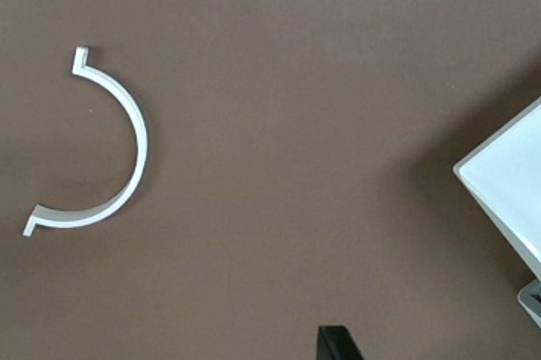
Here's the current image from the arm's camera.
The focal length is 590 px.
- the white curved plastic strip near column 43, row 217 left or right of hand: Left
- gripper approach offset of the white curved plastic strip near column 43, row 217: 16.2 inches
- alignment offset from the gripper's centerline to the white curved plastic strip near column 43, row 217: Left 5.1 inches; down 2.8 inches
